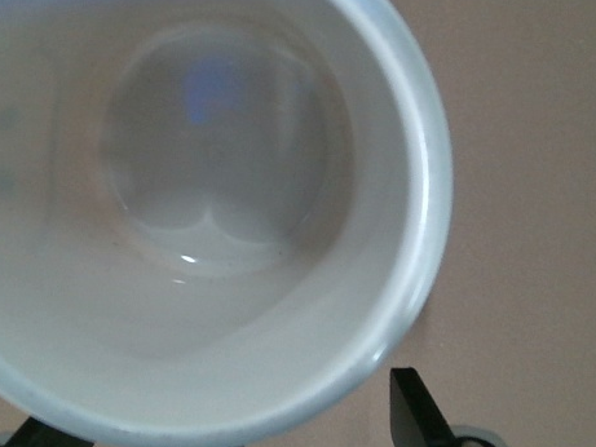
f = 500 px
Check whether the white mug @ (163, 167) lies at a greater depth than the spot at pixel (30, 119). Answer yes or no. Yes
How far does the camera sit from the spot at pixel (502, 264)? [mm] Depth: 178 millimetres.
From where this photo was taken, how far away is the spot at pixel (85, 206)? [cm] Approximately 14.9 centimetres.
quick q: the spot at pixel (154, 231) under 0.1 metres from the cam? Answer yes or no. No
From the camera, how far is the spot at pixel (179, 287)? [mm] About 148 millimetres.
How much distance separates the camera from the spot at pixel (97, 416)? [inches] Looks like 3.3 inches.
